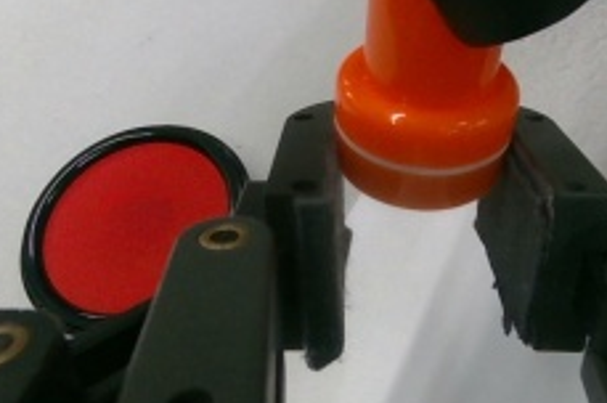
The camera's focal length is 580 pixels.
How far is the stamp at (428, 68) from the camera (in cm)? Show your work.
Real size: about 2.6 cm
Opposite edges: (353, 51), (519, 90)
Apparent size = sqrt((519 - 353)^2 + (90 - 51)^2) = 171 px
Distance = focal length * real size / apparent size = 580 * 2.6 / 171 = 8.8 cm
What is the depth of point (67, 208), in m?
0.171
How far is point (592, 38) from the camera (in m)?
0.198
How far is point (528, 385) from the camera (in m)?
0.144
